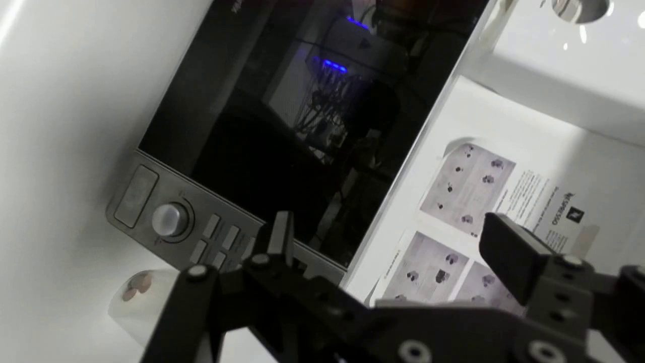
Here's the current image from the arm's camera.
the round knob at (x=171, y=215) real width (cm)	3.1
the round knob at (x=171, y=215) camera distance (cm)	31.9
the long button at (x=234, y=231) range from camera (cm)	31.4
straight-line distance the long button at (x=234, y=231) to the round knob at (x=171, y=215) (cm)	5.7
